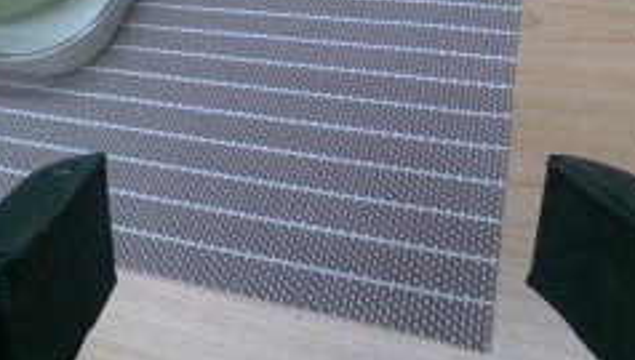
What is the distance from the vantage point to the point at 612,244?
8.2 cm

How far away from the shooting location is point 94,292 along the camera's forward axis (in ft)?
0.292

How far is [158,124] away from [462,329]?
123 millimetres

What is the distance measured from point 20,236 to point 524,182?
0.148 metres

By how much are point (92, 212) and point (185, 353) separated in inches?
3.41

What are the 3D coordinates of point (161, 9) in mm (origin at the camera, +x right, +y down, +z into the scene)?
(-67, -73, 239)

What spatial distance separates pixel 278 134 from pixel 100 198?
0.364 feet

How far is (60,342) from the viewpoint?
3.05 inches

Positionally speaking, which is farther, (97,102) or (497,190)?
(97,102)

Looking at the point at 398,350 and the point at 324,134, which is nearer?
the point at 398,350

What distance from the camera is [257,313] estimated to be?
166 millimetres

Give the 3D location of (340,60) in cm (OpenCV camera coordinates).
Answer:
(0.8, -4.4, 21.3)

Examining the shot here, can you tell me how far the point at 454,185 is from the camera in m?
0.181

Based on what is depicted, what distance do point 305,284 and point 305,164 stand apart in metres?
0.041

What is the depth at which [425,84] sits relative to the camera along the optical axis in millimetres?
203

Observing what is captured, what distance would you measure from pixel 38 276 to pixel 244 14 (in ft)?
0.589

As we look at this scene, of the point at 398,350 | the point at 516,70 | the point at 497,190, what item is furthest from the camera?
the point at 516,70

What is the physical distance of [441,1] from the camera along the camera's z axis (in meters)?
0.223

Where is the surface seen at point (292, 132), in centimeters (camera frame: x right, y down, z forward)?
(-0.9, -1.7, 19.8)

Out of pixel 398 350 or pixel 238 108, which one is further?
pixel 238 108

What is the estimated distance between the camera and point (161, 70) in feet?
0.721

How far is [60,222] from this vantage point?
0.076m

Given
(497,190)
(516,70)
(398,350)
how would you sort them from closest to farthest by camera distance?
(398,350) → (497,190) → (516,70)
